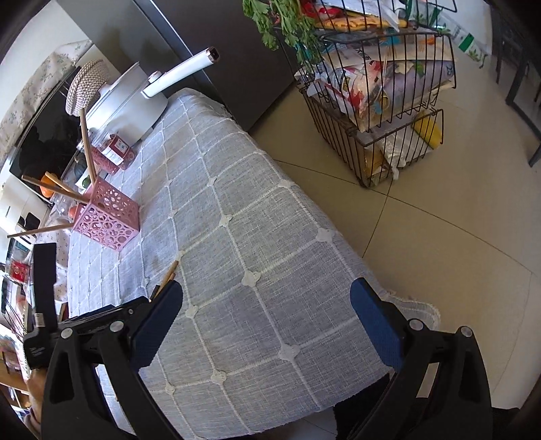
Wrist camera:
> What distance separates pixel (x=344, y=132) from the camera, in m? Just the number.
0.376
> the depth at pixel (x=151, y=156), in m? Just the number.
0.389
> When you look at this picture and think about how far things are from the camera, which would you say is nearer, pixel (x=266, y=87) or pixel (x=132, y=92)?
pixel (x=132, y=92)
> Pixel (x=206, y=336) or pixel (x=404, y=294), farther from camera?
pixel (x=404, y=294)
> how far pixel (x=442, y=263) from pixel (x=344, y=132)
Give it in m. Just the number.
0.397
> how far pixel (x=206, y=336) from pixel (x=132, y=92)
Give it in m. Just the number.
0.545
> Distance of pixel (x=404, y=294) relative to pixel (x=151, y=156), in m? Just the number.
0.658
